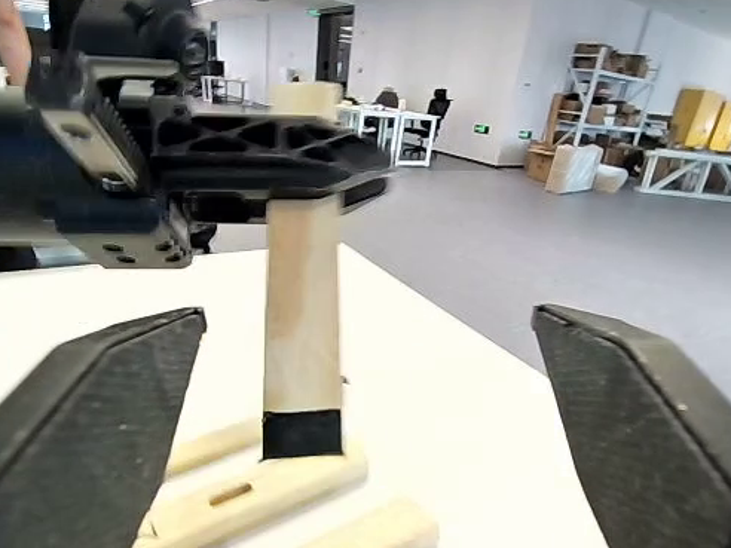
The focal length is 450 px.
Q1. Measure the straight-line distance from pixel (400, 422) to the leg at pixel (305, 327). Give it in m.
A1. 0.322m

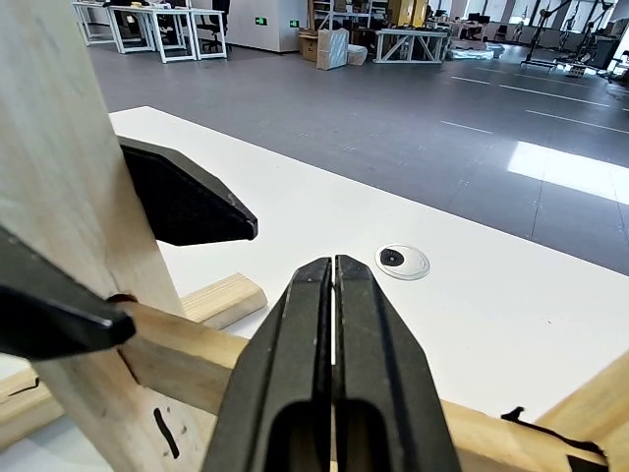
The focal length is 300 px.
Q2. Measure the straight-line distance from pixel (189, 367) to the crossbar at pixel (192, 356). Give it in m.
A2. 0.005m

